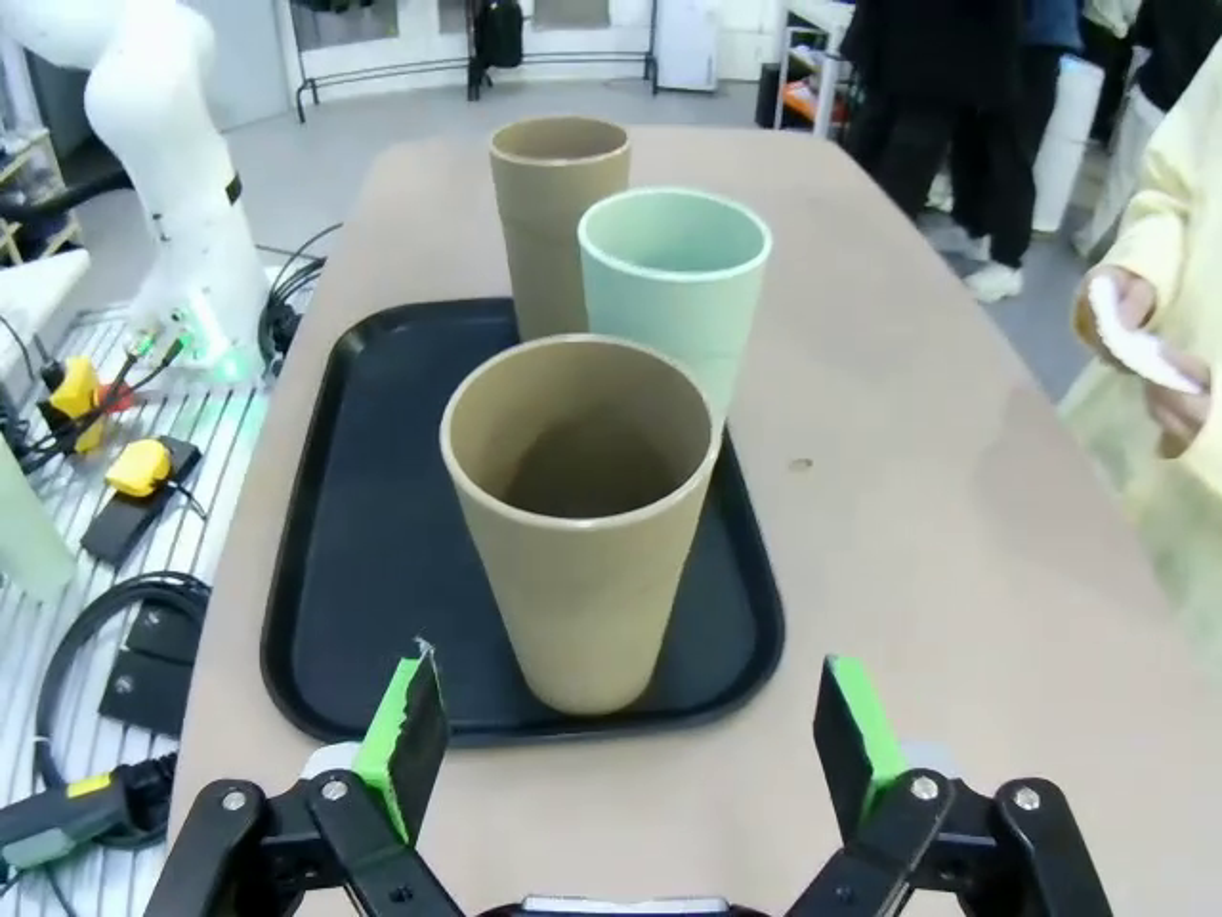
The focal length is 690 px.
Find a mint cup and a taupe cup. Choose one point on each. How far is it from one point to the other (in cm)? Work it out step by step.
Mint cup: pixel (669, 310), depth ≈ 27.9 cm
Taupe cup: pixel (579, 444), depth ≈ 27.3 cm
Gap in the image plane ≈ 6.6 cm
Depth gap = 27.9 - 27.3 = 0.6 cm
Distance = sqrt(gap in the image plane^2 + depth gap^2) = sqrt(6.6^2 + 0.6^2) = 6.6 cm
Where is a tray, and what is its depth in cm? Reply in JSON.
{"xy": [379, 568], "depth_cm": 35.6}
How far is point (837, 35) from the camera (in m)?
2.210
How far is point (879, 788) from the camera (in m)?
0.090
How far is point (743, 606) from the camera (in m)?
0.343
